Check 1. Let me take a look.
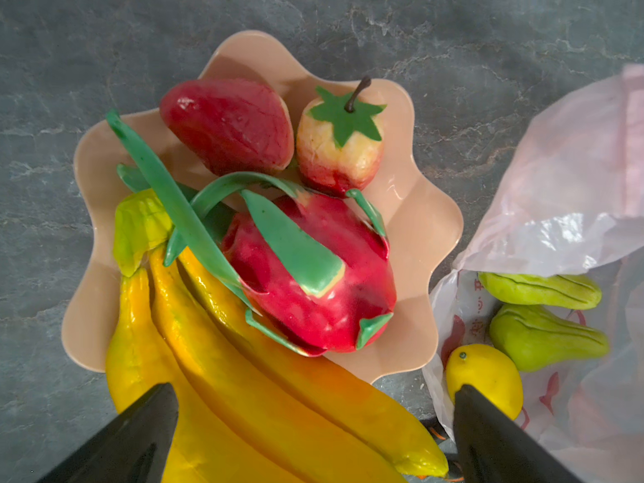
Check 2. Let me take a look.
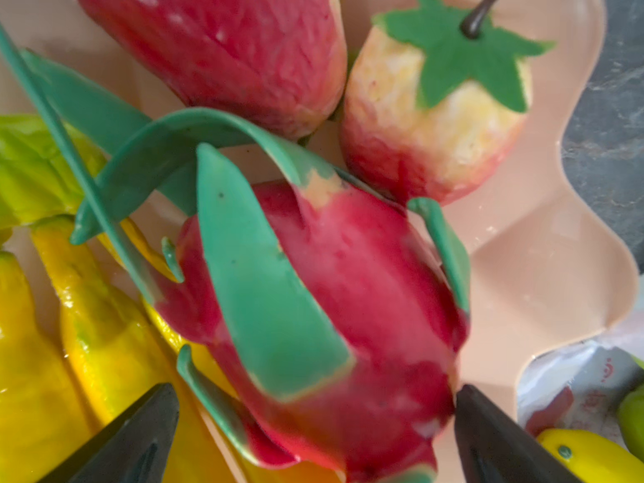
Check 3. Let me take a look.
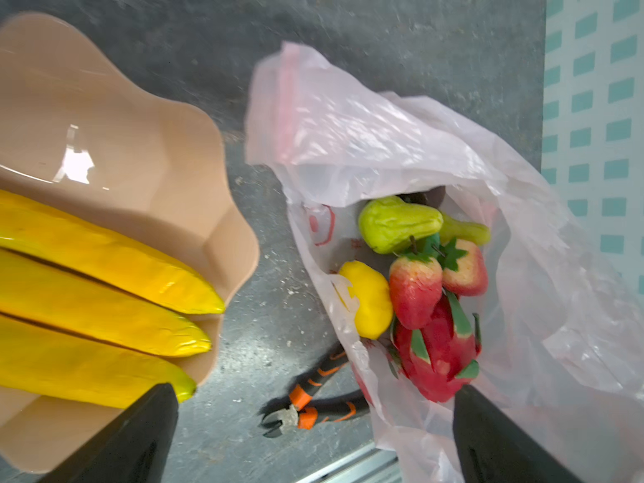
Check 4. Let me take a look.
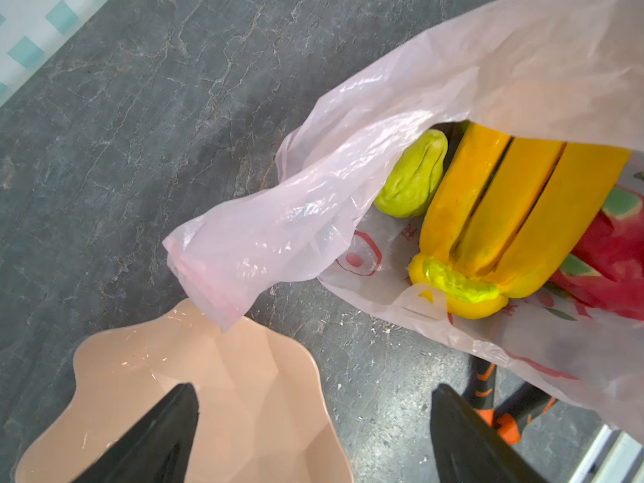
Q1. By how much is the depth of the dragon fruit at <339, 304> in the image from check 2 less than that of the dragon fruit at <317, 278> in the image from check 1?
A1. 7 centimeters.

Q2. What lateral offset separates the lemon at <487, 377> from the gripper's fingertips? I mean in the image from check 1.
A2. Right: 17 centimeters.

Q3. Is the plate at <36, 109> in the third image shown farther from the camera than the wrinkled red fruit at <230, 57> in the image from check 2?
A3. Yep.

